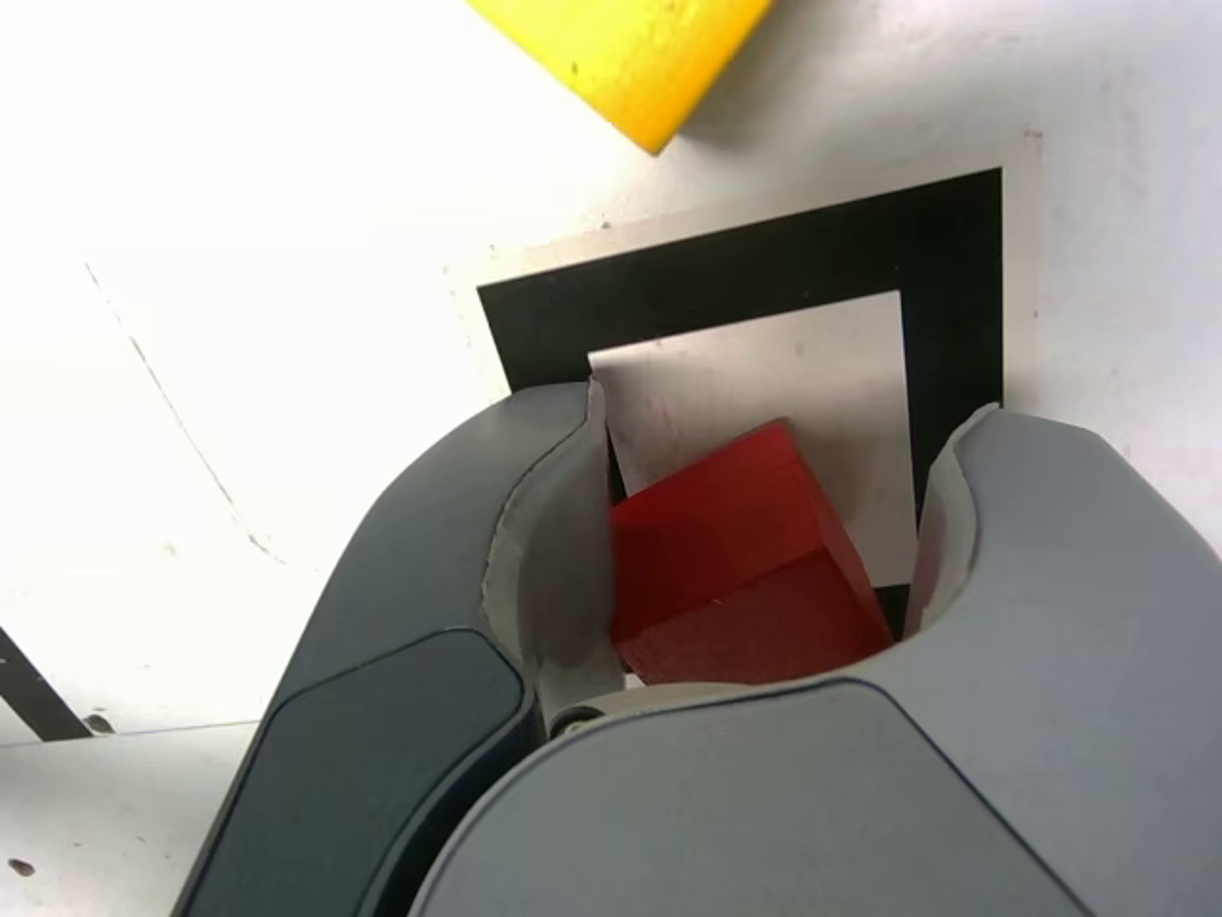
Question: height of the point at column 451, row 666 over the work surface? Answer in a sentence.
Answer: It's 91 millimeters up.

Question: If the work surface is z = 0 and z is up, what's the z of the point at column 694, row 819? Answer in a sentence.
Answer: Its height is 108 millimeters.

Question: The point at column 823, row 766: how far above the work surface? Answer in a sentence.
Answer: Its height is 104 millimeters.

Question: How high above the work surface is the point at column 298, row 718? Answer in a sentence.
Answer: It's 97 millimeters up.

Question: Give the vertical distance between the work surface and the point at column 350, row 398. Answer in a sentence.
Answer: It's 0 millimeters up.

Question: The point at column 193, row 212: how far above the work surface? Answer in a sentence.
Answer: It's 0 millimeters up.

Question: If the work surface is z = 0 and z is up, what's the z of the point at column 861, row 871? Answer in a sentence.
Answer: Its height is 112 millimeters.

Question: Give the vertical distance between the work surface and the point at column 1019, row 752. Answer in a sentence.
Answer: Its height is 102 millimeters.

